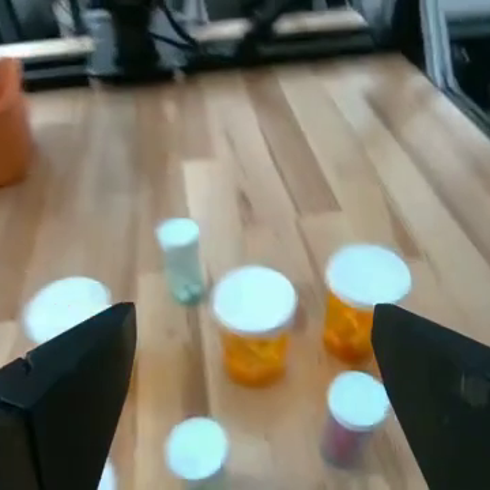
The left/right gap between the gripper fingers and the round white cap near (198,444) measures 2.1 cm to the left.
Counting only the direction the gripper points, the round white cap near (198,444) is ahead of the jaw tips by 5.0 cm.
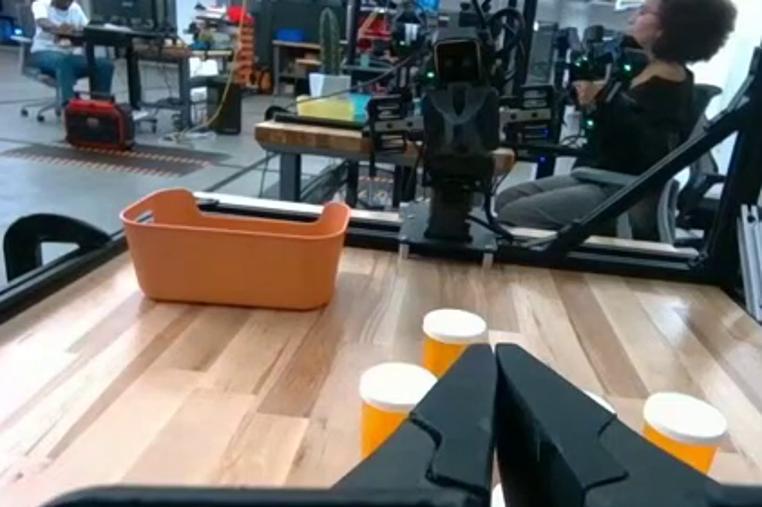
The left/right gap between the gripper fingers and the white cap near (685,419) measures 12.3 cm to the right.
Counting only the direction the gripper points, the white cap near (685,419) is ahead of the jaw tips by 18.6 cm.
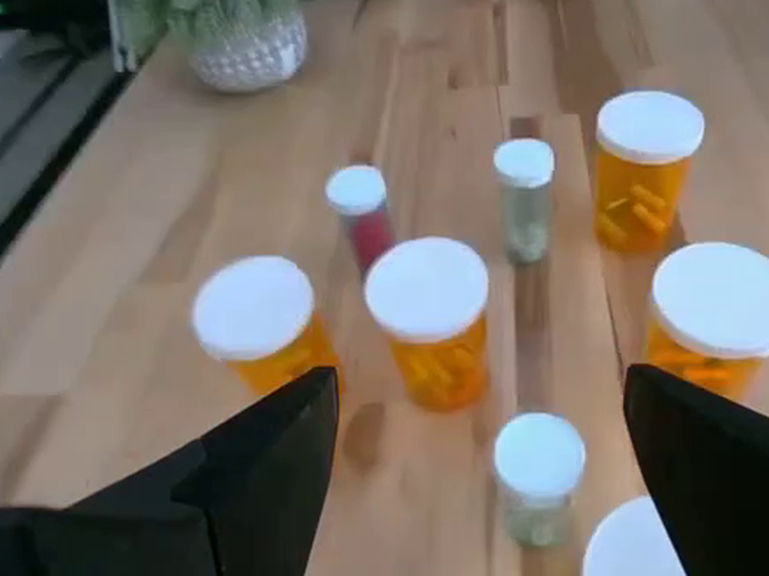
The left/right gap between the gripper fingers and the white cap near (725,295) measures 8.4 cm to the right.
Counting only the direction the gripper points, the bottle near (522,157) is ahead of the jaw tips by 16.2 cm.
